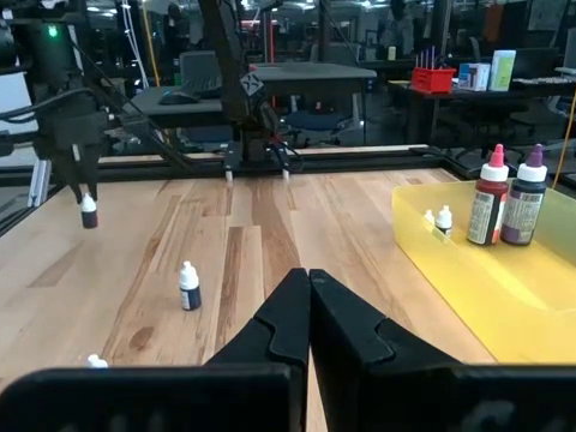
Taking min over x of the image's centre point and the bottle at pixel (527, 190), which would be picked, the centre or the object? Return JSON. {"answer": "the centre"}
Suppose a robot must pull the bottle at pixel (527, 190), not push it, so it ends up further off-centre in the image. Which side of the bottle at pixel (527, 190) should the gripper hold, left or right? Return JSON. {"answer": "right"}
